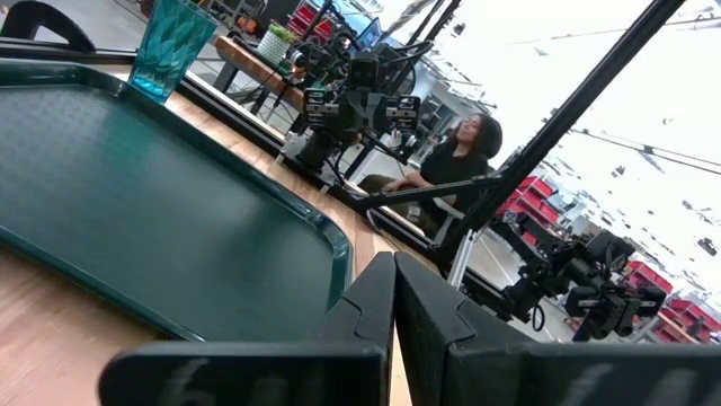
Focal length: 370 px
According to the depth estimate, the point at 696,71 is 3.850m from the camera.
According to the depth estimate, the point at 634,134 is 4.449m from the camera.
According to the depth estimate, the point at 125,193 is 0.364m from the camera.
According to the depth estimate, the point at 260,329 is 0.331m from the camera.
